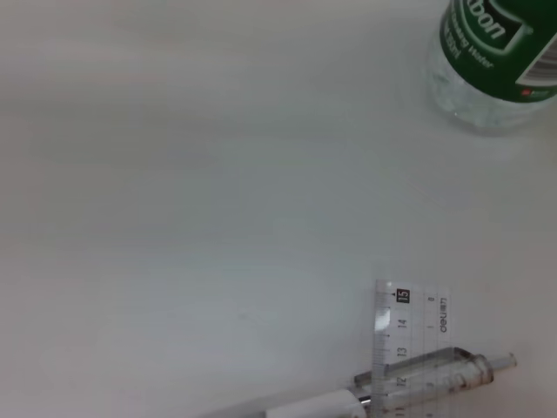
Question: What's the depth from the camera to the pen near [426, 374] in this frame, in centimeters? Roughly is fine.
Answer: 19 cm

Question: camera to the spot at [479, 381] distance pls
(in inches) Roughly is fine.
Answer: 8 in

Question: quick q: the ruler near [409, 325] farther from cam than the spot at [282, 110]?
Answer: no

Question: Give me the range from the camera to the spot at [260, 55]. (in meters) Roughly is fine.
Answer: 0.25 m

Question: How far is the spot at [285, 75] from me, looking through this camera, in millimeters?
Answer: 243 mm

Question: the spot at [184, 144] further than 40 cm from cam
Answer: no

